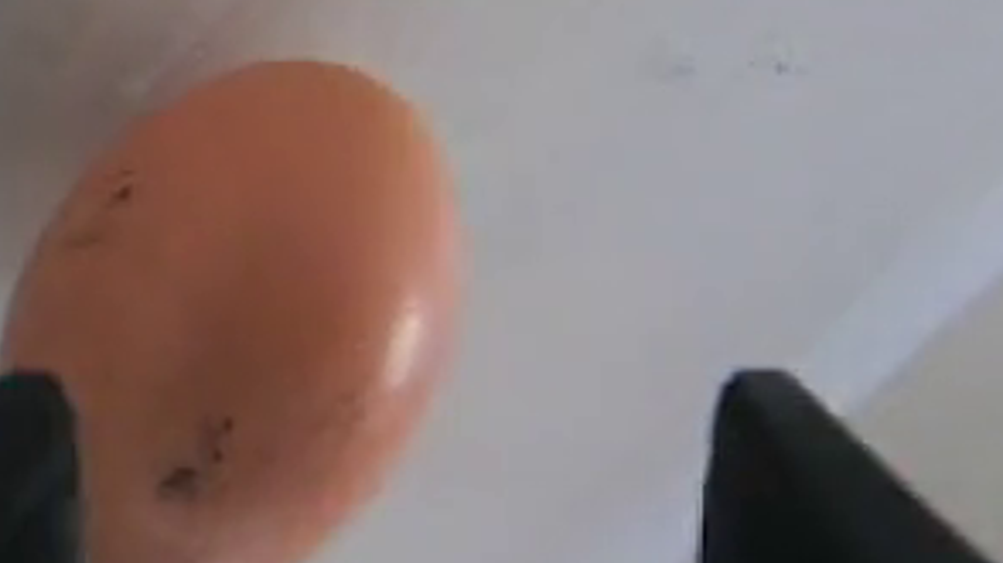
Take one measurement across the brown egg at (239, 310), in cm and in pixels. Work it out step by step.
Actual size ≈ 4.4 cm
Opposite edges: (161, 111), (328, 533)
Size in the image = √((328 - 161)² + (533 - 111)²) = 454 px
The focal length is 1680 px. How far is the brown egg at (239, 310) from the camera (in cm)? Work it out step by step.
Depth = focal length × actual size / size in the image = 1680 × 4.4 / 454 = 16.3 cm
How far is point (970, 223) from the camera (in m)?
0.236
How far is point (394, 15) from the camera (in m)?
0.188
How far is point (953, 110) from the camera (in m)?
0.224
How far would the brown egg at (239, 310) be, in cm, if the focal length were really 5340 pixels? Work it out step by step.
Depth = focal length × actual size / size in the image = 5340 × 4.4 / 454 = 51.8 cm
